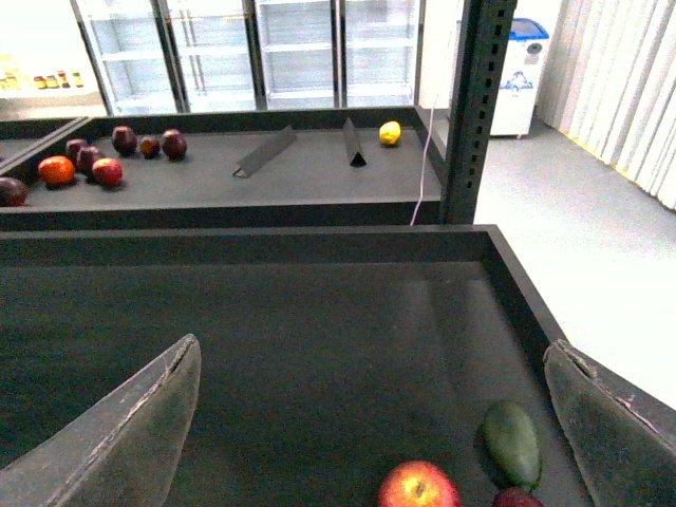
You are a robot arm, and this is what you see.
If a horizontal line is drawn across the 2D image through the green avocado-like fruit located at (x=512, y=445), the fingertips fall above it.
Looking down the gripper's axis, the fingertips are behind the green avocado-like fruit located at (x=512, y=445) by 8.6 inches.
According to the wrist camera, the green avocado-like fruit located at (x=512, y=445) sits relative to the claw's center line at 13.2 inches down.
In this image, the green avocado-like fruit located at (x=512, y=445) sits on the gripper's right.
